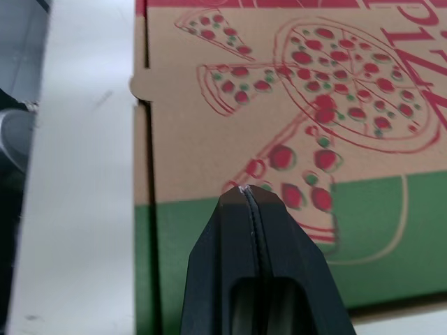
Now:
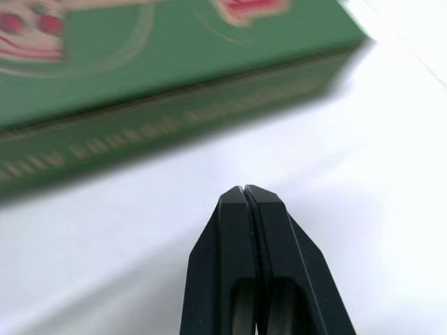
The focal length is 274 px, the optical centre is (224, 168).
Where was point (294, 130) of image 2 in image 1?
out of view
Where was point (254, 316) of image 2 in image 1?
on the gripper
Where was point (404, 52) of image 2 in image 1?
out of view
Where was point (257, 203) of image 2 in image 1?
on the gripper
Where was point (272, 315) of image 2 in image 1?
on the gripper
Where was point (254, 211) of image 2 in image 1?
on the gripper
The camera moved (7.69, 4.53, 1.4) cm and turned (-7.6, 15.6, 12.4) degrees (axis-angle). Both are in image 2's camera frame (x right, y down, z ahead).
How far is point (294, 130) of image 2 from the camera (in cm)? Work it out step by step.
Match in image 1: out of view, so can't triangulate
Depth by eye ≈ 16.3 cm
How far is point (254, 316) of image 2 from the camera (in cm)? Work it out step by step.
Match in image 1: it moves with the camera, so can't triangulate
Depth by eye ≈ 6.1 cm
